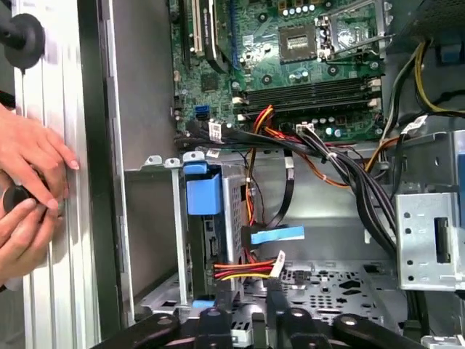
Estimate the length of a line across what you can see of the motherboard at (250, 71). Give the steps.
Physical size: about 24.4 cm
Endpoints: (174, 71), (383, 71)
Size in pixels = 383 - 174 = 209 px
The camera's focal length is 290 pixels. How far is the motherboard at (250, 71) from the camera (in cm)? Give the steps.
Depth = focal length * physical size / size in pixels = 290 * 24.4 / 209 = 33.9 cm
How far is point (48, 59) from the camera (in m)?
0.441
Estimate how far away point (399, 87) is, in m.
0.303
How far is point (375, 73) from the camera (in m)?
0.310
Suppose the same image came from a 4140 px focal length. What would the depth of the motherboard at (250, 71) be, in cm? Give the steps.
Depth = focal length * physical size / size in pixels = 4140 * 24.4 / 209 = 483.3 cm
